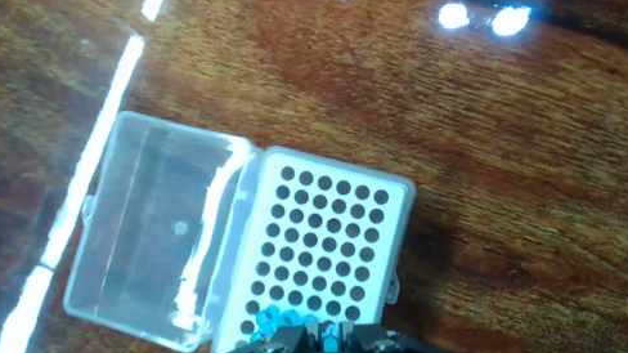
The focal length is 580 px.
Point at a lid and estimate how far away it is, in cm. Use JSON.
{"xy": [165, 211], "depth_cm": 37.4}
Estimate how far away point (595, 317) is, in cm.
35.5
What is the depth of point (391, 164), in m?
0.369
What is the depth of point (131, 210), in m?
0.375
